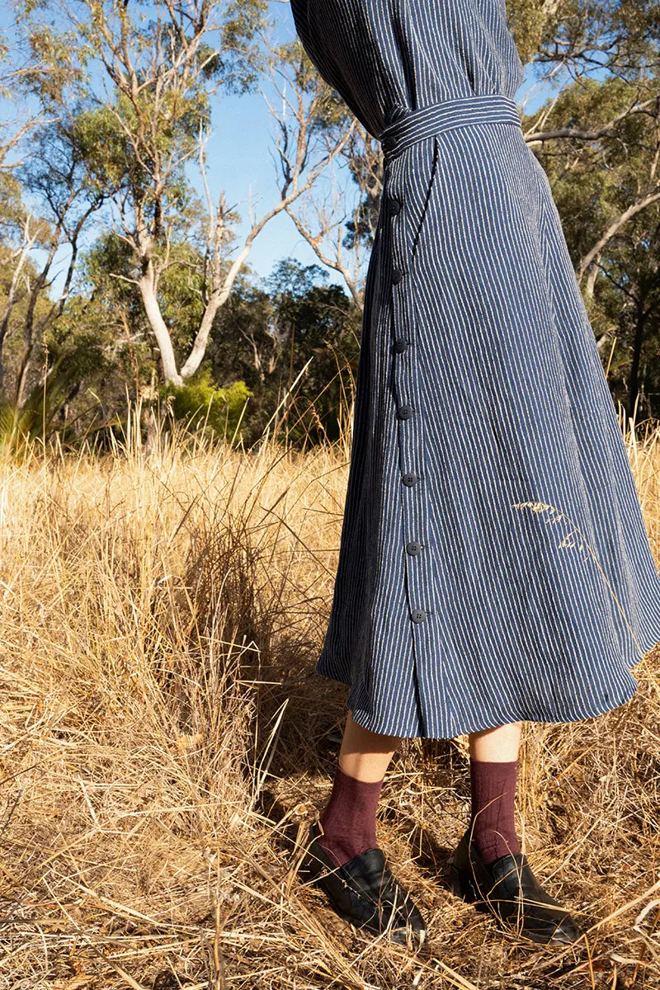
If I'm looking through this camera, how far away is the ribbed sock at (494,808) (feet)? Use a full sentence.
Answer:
The ribbed sock at (494,808) has a depth from the camera of 5.8 feet.
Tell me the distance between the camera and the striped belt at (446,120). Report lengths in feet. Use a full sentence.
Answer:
The photo places the striped belt at (446,120) at a depth of 5.6 feet.
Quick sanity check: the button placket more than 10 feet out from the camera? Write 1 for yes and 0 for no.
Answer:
0
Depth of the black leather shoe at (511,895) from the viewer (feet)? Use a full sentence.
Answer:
The black leather shoe at (511,895) sits 5.7 feet from the camera.
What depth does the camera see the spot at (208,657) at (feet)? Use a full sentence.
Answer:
Measured from the camera, the spot at (208,657) is 7.6 feet away.
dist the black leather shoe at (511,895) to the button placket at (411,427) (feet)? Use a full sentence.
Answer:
The direct distance between the black leather shoe at (511,895) and the button placket at (411,427) works out to 2.2 feet.
